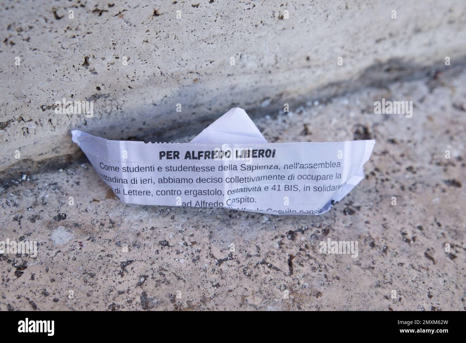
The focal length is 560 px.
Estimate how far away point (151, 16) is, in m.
0.269
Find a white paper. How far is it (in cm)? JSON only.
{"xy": [229, 173], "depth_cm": 28.6}
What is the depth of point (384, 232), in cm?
29.9
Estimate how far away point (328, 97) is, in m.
0.356
